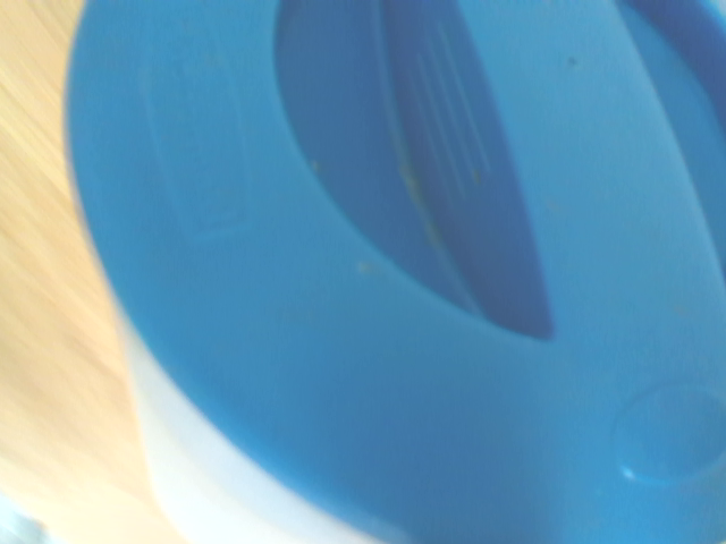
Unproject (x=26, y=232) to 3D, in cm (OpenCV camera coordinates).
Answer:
(-19.3, -1.9, 39.7)

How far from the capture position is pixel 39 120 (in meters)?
0.371

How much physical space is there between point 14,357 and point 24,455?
0.066 m

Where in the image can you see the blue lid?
(397, 283)

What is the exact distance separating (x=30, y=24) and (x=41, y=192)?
92mm

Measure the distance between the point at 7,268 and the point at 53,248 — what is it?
0.028 metres

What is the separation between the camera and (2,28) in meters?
0.344

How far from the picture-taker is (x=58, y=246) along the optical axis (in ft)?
1.328

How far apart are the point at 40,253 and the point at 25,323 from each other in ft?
0.148

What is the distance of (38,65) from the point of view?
355 millimetres

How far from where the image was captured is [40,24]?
34.8 centimetres

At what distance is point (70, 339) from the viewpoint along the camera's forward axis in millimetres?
424

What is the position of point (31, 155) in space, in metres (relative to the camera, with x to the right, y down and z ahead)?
(-0.183, -0.060, 0.381)

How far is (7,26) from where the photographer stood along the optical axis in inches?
13.57

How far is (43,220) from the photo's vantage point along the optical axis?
397mm
